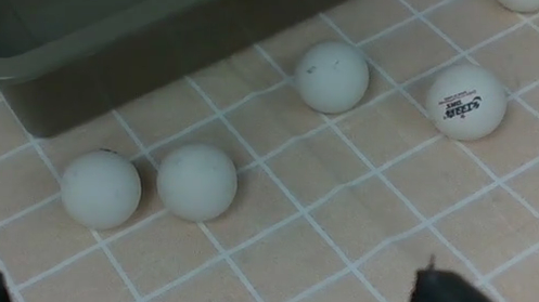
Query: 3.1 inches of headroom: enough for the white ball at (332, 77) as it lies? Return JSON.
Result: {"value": true}
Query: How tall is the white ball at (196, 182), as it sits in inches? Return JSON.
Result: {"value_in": 1.5}
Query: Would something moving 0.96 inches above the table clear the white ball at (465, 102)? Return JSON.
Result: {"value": false}
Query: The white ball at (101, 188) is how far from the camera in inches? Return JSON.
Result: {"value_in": 18.5}
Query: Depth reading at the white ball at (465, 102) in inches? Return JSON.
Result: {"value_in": 19.6}
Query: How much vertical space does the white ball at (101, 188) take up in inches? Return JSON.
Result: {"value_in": 1.5}
